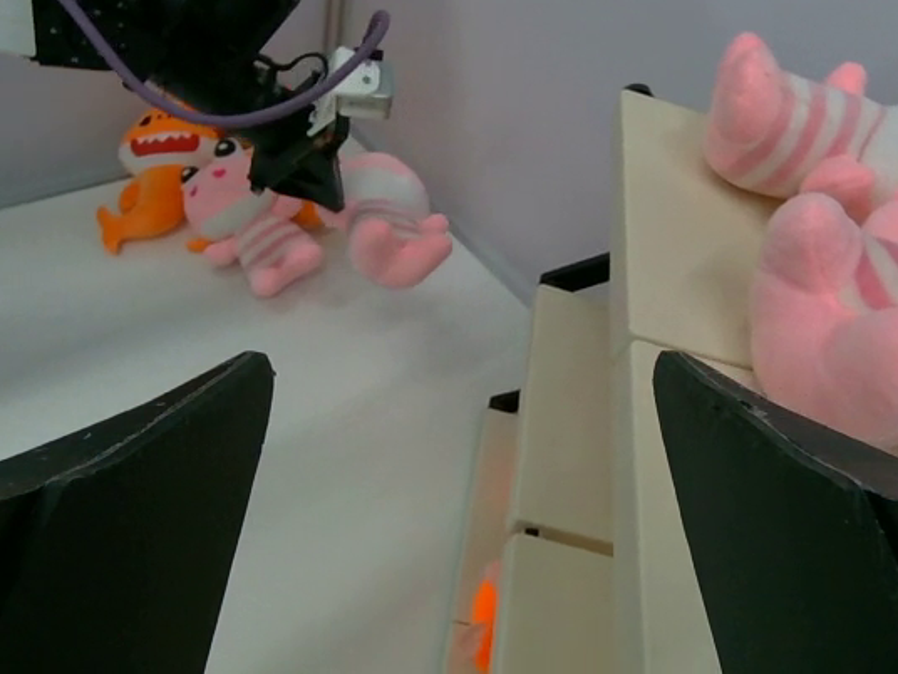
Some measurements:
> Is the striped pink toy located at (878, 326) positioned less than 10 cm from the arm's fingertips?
no
